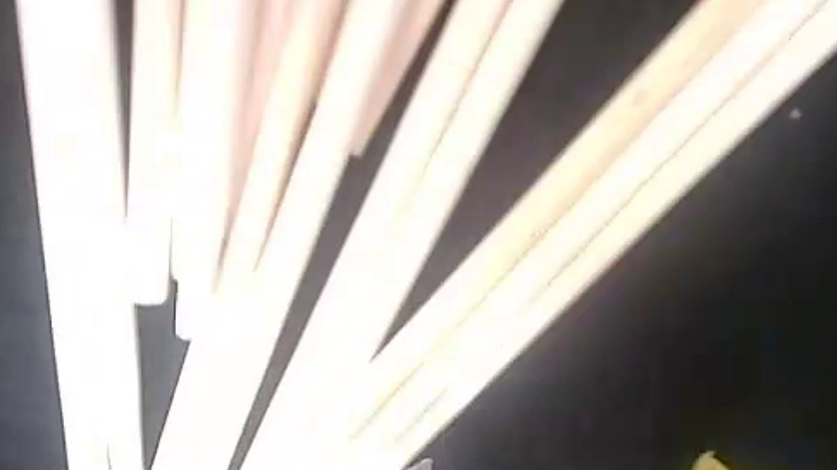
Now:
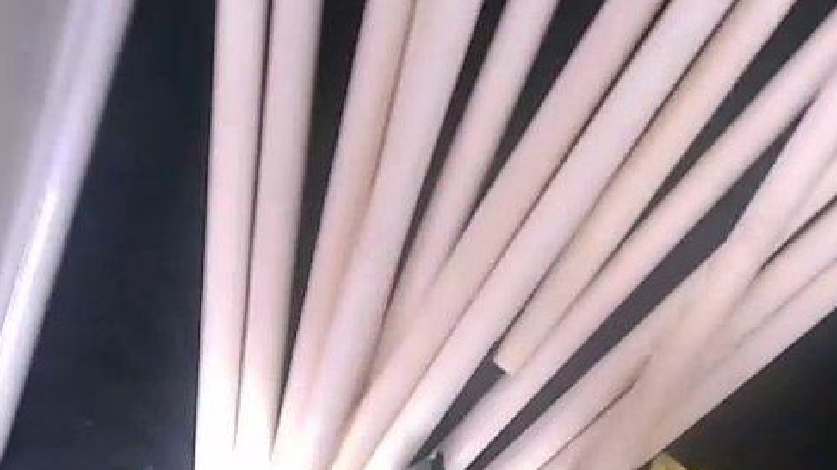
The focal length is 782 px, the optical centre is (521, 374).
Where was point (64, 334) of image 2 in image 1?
out of view
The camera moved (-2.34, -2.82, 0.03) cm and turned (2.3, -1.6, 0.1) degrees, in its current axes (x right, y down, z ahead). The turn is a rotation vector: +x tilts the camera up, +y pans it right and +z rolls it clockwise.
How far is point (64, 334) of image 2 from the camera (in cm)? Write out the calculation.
Same point in image 1: out of view, so can't triangulate
Depth by eye ≈ 11.8 cm
